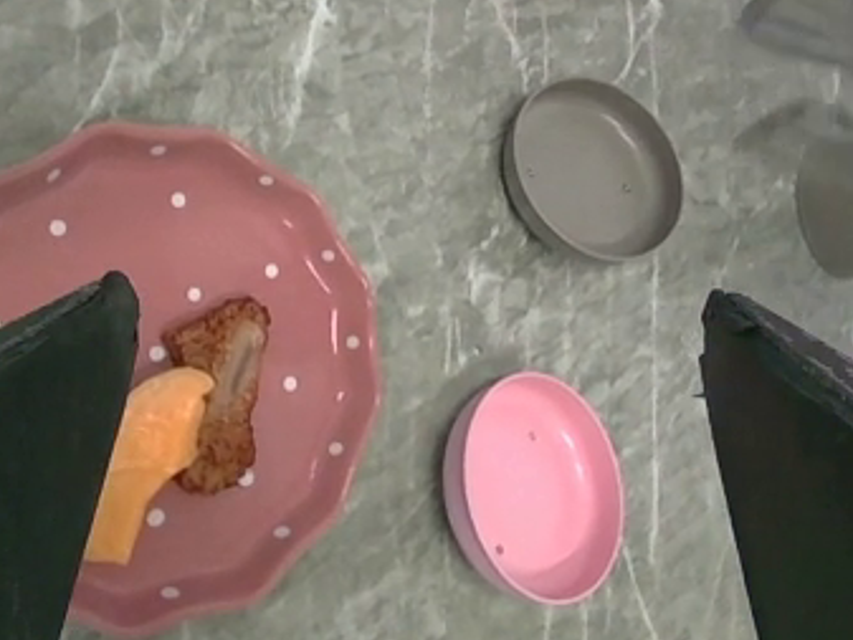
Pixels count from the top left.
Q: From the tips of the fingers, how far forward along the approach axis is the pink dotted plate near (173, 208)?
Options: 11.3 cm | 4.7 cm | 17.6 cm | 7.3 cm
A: 17.6 cm
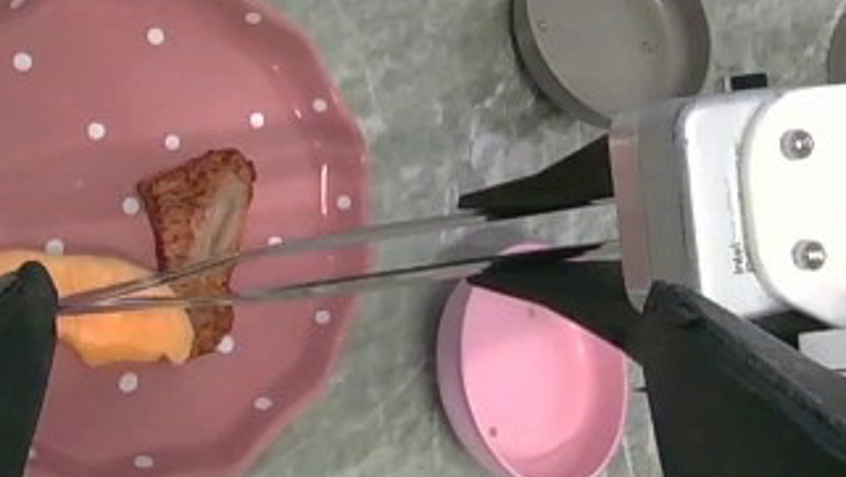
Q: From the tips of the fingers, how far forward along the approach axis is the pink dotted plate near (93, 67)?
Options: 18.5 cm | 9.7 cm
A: 18.5 cm
